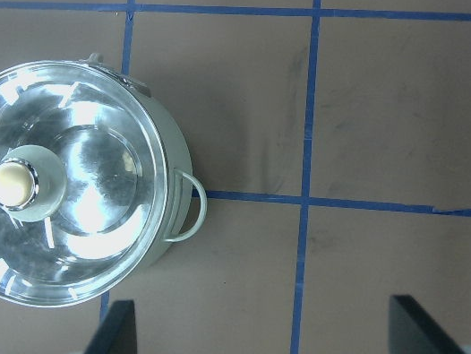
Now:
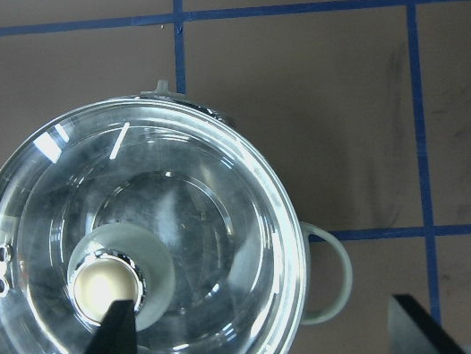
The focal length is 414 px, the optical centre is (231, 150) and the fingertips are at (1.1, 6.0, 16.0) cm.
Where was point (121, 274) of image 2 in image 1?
[25, 176]
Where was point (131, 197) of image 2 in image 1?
[68, 143]
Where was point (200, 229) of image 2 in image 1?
[117, 173]
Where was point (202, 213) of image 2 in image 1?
[121, 161]
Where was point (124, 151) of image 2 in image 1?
[65, 105]
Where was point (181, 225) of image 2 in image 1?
[103, 168]
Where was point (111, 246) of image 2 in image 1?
[25, 158]
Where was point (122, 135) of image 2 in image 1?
[61, 91]
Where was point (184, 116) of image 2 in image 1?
[104, 80]
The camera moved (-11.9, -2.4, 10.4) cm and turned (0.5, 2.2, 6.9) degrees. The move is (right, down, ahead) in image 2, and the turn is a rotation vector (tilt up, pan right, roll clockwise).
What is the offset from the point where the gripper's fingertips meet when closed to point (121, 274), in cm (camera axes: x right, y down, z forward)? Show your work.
In image 1: (25, 176)
Lens distortion: small
Without the rotation = (25, 176) rotated by (-0.5, -2.2, -6.9) degrees = (10, 206)
Disparity in x = 10 - 121 = -111 px
Pixels from centre = 10 - 231 = -221 px
Depth = (focal length * move right - pixels from centre * move ahead) / disparity = (414 * (-11.9) - (-221) * 10.4) / (-111) = (-4926.6 - (-2298.4)) / (-111) = -2628.2 / (-111) = 23.7 cm
Right of the camera = (x - centre x) * depth / focal length = (121 - 231) * 23.7 / 414 = -6.3 cm
Down from the camera = (y - centre y) * depth / focal length = (274 - 150) * 23.7 / 414 = 7.1 cm
From the fingertips = (right, down, depth) - fingertips = (-6.3, 7.1, 23.7) - (1.1, 6.0, 16.0) = (-7.4, 1.1, 7.7) cm
Between the fingers? no
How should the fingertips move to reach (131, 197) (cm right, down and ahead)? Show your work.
In image 1: (68, 143)
Lens distortion: small
Without the rotation = (68, 143) rotated by (-0.5, -2.2, -6.9) degrees = (50, 167)
Disparity in x = 50 - 131 = -81 px
Pixels from centre = 50 - 231 = -181 px
Depth = (focal length * move right - pixels from centre * move ahead) / disparity = (414 * (-11.9) - (-181) * 10.4) / (-81) = (-4926.6 - (-1882.4)) / (-81) = -3044.2 / (-81) = 37.6 cm
Right of the camera = (x - centre x) * depth / focal length = (131 - 231) * 37.6 / 414 = -9.1 cm
Down from the camera = (y - centre y) * depth / focal length = (197 - 150) * 37.6 / 414 = 4.3 cm
From the fingertips = (right, down, depth) - fingertips = (-9.1, 4.3, 37.6) - (1.1, 6.0, 16.0) = (-10.2, -1.7, 21.6) cm
Between the fingers? no
